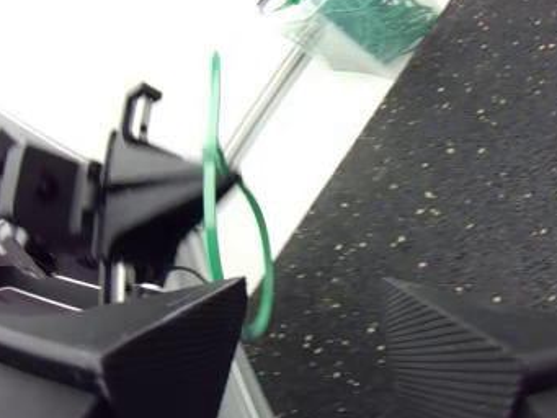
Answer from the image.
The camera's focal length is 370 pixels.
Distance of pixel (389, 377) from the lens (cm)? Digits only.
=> 28.1
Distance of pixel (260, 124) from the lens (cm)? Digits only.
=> 79.5
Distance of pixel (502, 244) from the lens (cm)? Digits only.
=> 25.0
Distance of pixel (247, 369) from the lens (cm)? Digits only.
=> 43.6
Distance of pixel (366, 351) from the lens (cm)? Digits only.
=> 31.3
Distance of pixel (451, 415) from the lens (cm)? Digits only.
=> 6.5
